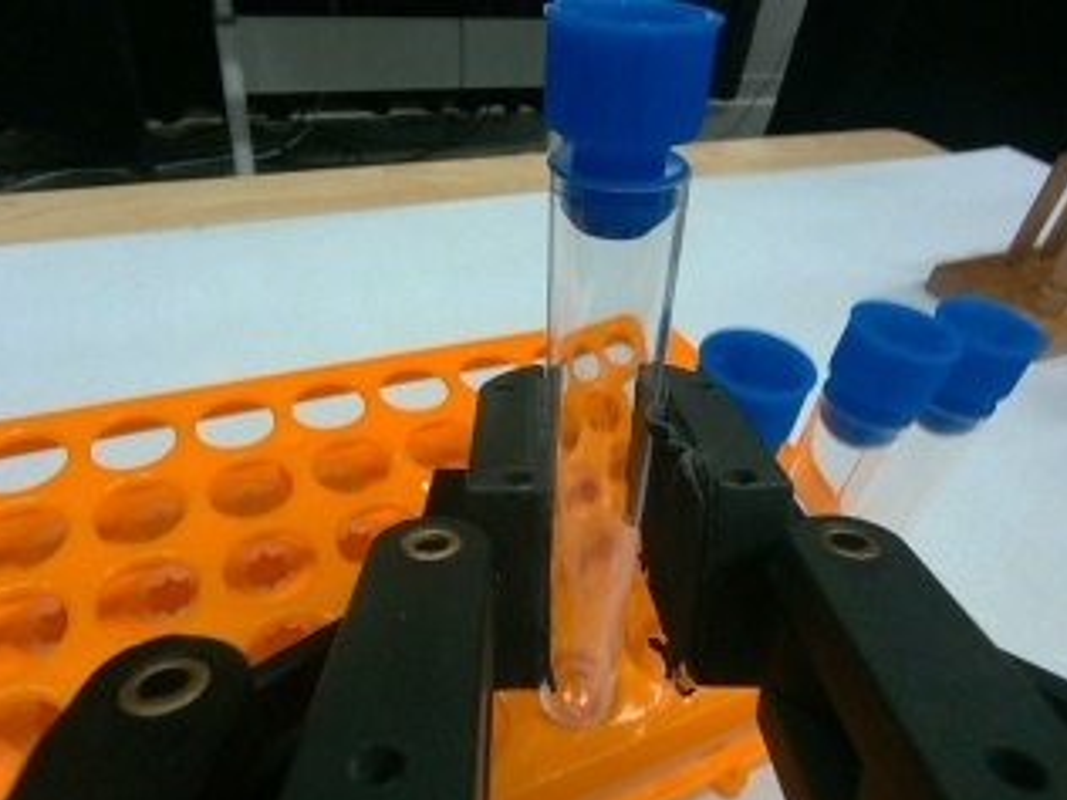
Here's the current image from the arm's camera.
Question: Which side of the blue cap seen at (896, 352), right or left from the camera's view, can a gripper come in from sideways with no risk of bumping the blue-capped tube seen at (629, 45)?
Answer: right

Question: Which side of the blue-capped tube, right or left as the camera sees it, would you poke so that it slides farther from the blue cap seen at (896, 352)?
Answer: right

Question: Is the orange rack seen at (32, 541) less or more of a hazard to an arm working on the left side of the view than to one on the right?
Answer: more

